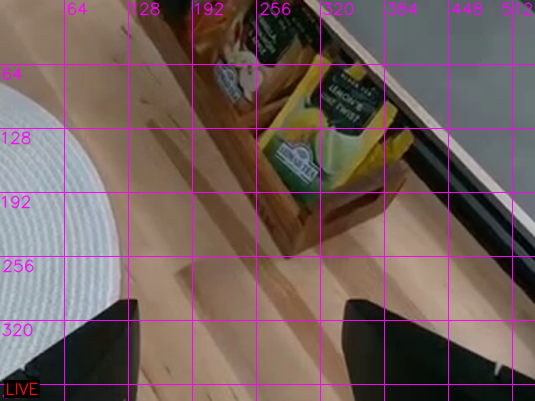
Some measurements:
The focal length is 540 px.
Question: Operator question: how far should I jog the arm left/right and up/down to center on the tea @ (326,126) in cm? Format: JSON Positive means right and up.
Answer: {"right_cm": 6.6, "up_cm": 0.0}

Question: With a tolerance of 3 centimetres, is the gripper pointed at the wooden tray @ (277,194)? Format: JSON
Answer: {"result": false}

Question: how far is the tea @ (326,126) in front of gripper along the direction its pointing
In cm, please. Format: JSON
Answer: {"result_cm": 22.5}

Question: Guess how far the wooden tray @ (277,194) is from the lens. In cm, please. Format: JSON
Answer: {"result_cm": 32.3}

